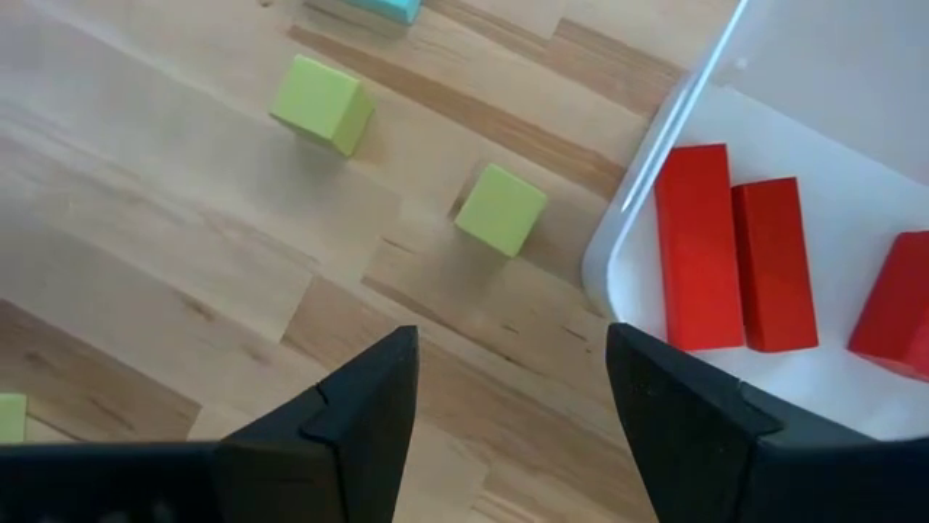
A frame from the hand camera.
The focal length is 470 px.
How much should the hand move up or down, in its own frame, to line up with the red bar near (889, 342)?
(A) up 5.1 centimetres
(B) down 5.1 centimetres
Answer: B
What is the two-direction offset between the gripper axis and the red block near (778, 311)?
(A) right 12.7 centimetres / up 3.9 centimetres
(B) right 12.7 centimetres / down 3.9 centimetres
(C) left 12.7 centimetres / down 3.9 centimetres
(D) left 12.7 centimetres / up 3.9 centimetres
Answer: B
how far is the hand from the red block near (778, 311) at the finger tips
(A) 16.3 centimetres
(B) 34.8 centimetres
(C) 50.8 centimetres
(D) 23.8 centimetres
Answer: A
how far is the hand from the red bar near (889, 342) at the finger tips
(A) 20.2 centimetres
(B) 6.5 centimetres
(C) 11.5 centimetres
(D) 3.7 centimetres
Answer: A
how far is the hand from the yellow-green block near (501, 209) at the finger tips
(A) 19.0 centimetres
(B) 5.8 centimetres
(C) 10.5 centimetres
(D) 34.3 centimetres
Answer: C
